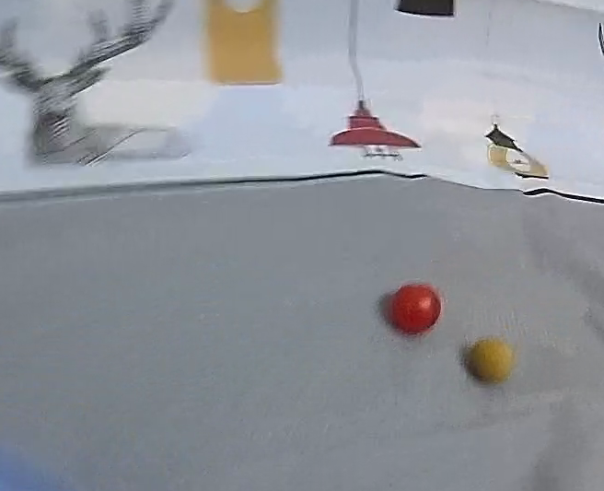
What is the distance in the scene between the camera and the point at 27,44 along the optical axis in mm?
505

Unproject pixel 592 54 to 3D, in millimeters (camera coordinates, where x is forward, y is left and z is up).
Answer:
(638, -298, 200)

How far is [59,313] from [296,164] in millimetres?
217

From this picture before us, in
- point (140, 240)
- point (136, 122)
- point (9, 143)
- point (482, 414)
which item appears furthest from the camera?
point (136, 122)

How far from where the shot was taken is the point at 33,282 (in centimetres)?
38.5

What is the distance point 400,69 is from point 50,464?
44.6 centimetres

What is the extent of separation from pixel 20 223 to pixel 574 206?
43.8 centimetres

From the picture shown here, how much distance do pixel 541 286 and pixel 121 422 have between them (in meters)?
0.311

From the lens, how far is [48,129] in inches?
19.09

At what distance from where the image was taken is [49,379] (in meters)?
0.341

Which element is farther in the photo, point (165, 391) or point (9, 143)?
point (9, 143)

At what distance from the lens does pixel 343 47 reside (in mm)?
578

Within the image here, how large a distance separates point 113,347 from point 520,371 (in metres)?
0.252

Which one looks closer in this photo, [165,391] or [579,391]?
[165,391]

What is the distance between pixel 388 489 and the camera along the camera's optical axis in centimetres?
34.0

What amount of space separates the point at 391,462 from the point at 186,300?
0.151 meters

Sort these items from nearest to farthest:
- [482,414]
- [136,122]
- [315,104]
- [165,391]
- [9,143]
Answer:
[165,391]
[482,414]
[9,143]
[136,122]
[315,104]

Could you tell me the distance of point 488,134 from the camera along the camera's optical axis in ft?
1.983

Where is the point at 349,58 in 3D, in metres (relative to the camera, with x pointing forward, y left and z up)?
(0.583, -0.044, 0.163)

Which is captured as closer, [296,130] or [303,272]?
[303,272]

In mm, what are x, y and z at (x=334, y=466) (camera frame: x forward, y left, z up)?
(343, -19, -113)

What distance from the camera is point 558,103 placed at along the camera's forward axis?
641 millimetres

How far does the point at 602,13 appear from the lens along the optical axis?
619 millimetres
